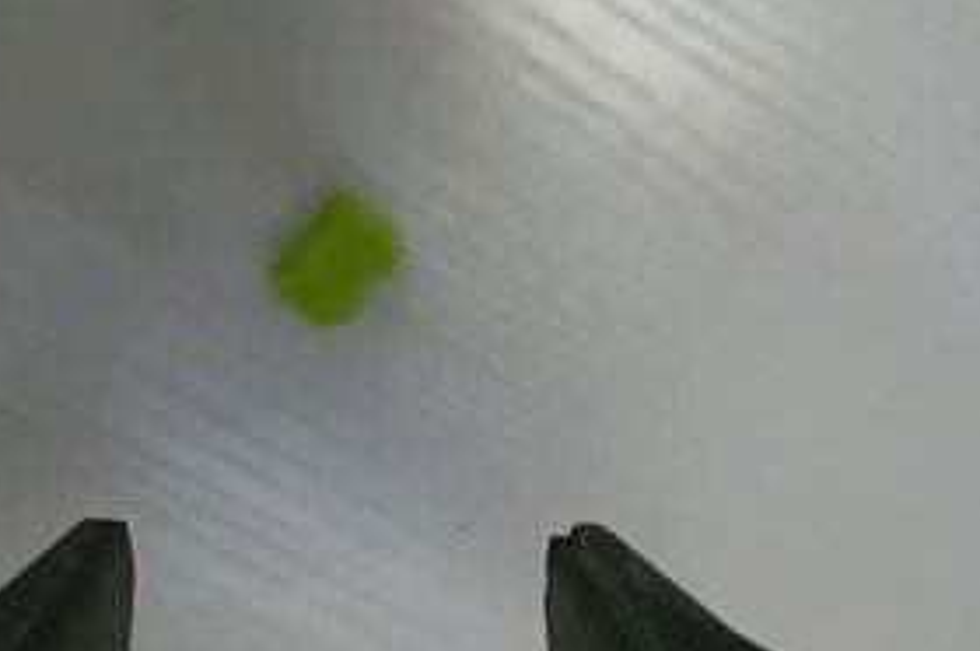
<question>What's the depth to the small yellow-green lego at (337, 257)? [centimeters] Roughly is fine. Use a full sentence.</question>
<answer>The camera is separated from the small yellow-green lego at (337, 257) by 18 cm.</answer>
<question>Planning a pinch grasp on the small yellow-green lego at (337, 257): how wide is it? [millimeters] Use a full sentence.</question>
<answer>Measured across, the small yellow-green lego at (337, 257) comes to 17 mm.</answer>
